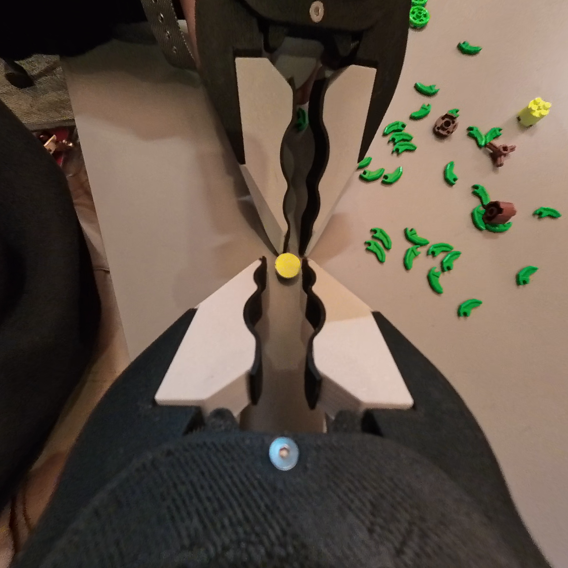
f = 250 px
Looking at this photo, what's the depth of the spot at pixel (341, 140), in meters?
Its depth is about 0.128 meters.
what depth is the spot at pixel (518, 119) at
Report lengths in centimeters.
Roughly 19.7 centimeters from the viewpoint.
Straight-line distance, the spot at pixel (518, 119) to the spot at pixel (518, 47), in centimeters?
Just about 7.0 centimeters.
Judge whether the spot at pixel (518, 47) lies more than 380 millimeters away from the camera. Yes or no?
no
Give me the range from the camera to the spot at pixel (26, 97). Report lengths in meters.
The depth is 0.917 meters.
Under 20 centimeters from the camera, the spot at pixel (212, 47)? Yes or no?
yes
